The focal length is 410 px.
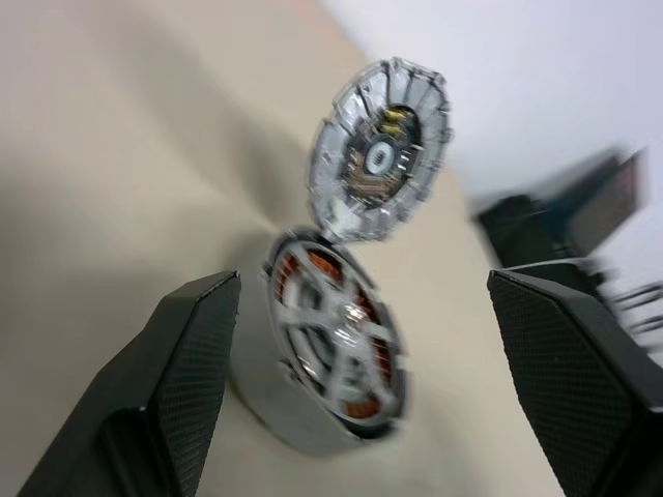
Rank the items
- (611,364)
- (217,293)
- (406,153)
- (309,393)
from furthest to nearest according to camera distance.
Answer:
(406,153) > (309,393) > (217,293) > (611,364)

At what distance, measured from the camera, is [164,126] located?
0.188 metres

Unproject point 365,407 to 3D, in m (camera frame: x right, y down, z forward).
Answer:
(0.014, 0.061, 0.159)

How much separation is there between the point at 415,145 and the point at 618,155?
806 mm

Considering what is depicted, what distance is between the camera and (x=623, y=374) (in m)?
0.060

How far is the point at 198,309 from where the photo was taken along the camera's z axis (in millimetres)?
74

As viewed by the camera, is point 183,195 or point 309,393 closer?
point 309,393

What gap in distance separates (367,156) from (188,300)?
137mm

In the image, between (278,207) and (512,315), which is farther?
(278,207)

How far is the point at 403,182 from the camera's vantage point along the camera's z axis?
215mm

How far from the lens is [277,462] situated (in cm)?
14.3

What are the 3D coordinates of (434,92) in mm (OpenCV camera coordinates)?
(50, -77, 196)

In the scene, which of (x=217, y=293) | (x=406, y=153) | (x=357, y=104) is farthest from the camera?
(x=406, y=153)

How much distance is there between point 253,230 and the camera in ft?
0.671

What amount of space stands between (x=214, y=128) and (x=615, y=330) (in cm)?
20.3

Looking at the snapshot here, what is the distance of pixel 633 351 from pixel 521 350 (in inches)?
1.04

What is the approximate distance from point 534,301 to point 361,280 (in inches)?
5.04

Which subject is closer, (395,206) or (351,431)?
(351,431)

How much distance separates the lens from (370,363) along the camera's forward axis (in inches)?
7.03

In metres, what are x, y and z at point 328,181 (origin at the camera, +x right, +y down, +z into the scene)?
(-0.001, -0.031, 0.181)

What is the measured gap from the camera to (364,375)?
170 mm

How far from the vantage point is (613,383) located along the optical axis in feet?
0.198

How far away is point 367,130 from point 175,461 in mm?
155
